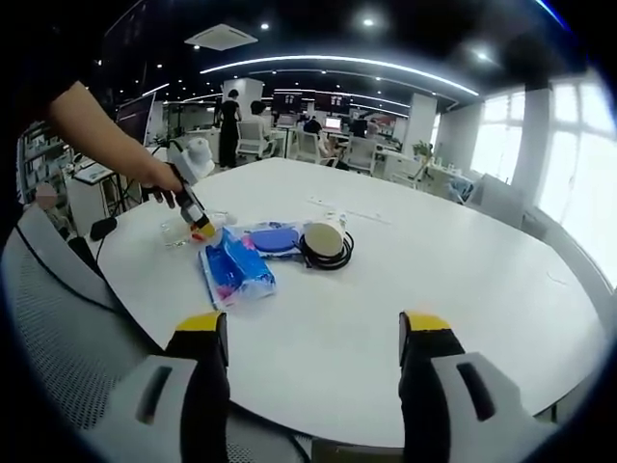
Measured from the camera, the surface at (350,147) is 3.07 meters away.
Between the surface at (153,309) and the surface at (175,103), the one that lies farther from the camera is the surface at (175,103).
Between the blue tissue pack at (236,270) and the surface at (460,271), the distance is 0.49 meters.
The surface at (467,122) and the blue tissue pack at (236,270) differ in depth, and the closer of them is the blue tissue pack at (236,270).
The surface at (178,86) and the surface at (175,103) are 0.63 meters apart.
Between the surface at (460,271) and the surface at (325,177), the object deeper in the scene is the surface at (325,177).
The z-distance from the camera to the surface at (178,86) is 4.11 meters.
